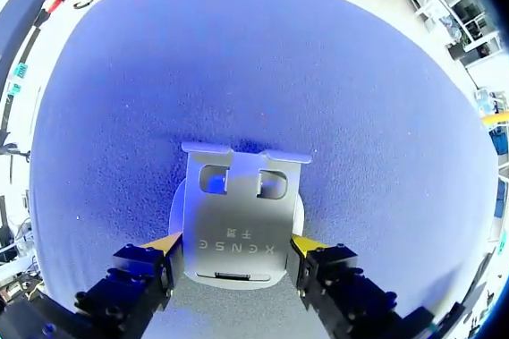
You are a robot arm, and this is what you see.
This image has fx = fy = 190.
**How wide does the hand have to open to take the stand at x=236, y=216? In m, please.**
~0.056m

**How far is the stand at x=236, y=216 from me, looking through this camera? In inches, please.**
~3.6in

